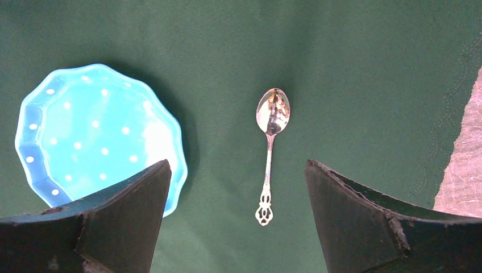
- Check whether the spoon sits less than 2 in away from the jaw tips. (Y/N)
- N
